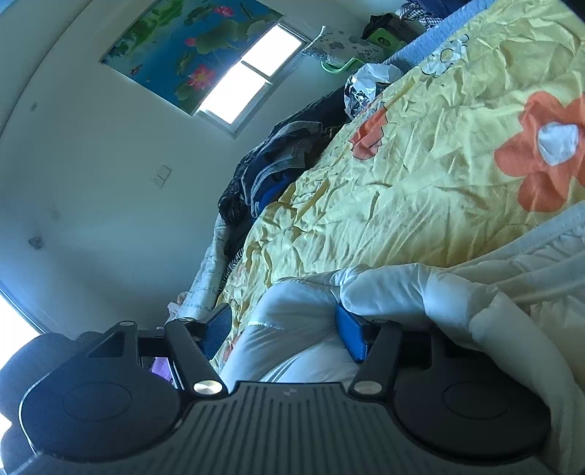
The point seen at 402,288 is it farther from camera than pixel 154,243?
no
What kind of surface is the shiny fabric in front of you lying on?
A bed with a floral cover
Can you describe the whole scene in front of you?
I'm looking at a room at a slant, with a shiny white fabric close to my black gripper and a pale yellow floral cover spread out behind it. Dark clothes are piled farther back, near a plain wall. A bright window and a picture of pink flowers and green leaves are also in view.
Is pixel 226,182 more distant from the camera than 10 ft?
no
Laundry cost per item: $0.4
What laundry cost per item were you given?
$0.4 per item
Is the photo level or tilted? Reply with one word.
Tilted
